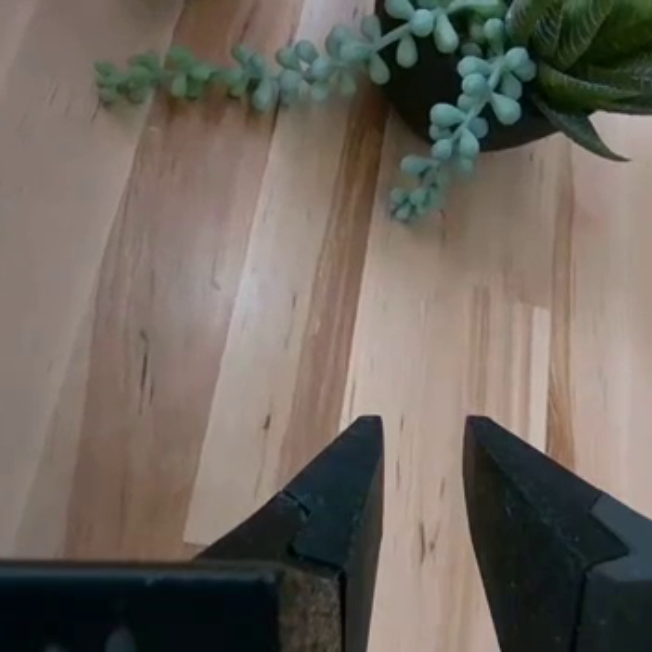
Measured against the claw, the small plant at pixel <625, 56> lies right.
The along-axis distance from the fingertips to the small plant at pixel <625, 56> works out to 108 mm.
The gap between the jaw tips and the dark pot at pixel <428, 84> is about 155 mm.
To bring the jaws onto the small plant at pixel <625, 56> vertically in the wrist view, the gripper should travel 75 mm up.
